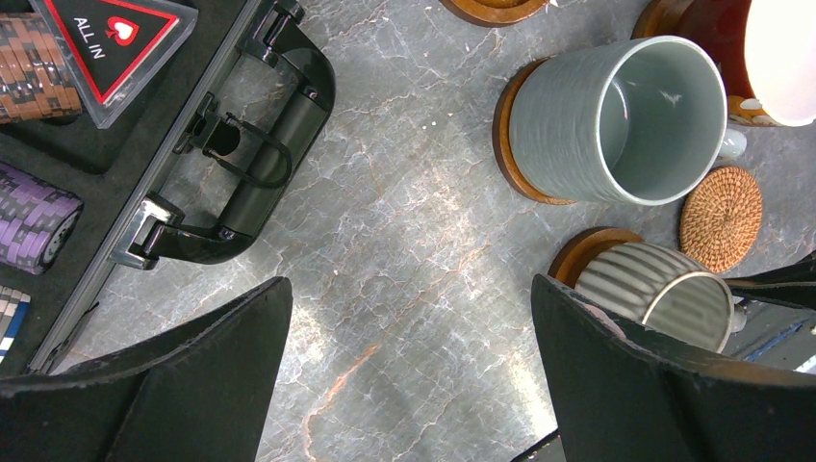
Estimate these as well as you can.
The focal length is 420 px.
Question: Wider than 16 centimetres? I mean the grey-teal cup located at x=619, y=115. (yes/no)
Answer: no

